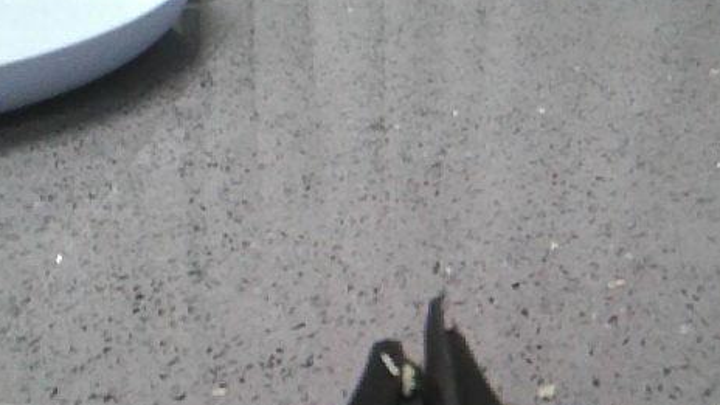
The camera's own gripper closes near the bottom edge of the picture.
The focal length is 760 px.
Is the gap between the fingertips and the plate at (33, 3) smaller than 10cm?
(A) Yes
(B) No
-> B
